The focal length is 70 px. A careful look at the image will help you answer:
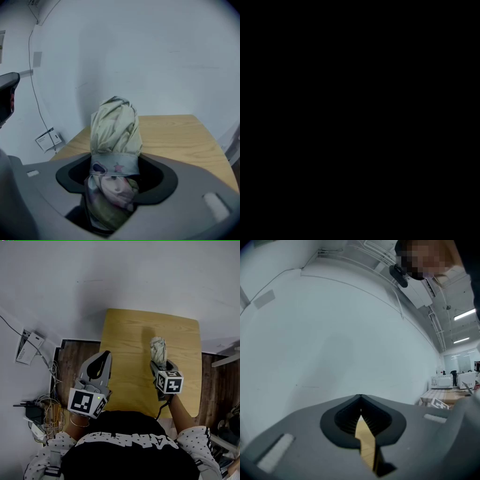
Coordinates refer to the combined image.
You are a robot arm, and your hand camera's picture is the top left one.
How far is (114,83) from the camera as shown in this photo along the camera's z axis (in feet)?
1.118

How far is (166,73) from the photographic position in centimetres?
24.2

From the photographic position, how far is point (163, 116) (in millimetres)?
318

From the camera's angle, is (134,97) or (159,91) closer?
(159,91)

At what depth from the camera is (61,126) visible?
0.784 m

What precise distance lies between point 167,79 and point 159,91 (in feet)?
0.215

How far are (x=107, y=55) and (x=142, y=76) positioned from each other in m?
0.205

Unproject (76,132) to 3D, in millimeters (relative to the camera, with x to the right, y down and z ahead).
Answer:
(-488, 138, 710)

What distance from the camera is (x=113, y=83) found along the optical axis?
0.342 meters

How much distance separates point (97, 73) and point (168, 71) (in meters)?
0.356

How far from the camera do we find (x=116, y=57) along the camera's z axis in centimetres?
27.0

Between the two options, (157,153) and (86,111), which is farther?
(86,111)

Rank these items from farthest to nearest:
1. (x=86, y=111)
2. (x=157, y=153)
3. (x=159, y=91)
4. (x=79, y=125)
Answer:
1. (x=79, y=125)
2. (x=86, y=111)
3. (x=159, y=91)
4. (x=157, y=153)

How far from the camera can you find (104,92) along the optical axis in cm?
38.5

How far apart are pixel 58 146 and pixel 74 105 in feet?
2.924

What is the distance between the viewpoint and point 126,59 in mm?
264

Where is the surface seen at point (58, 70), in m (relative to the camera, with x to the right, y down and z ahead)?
(-0.507, -0.417, 0.392)
